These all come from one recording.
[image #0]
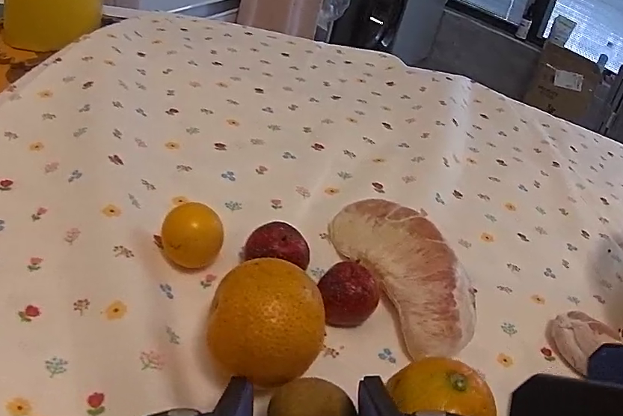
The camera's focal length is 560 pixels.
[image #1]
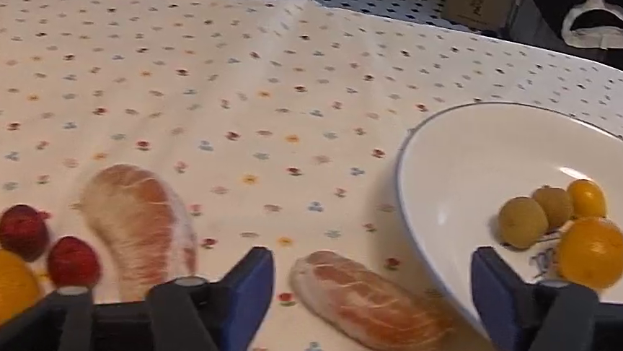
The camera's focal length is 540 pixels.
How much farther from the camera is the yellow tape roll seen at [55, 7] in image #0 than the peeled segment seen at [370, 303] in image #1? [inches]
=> 5.0
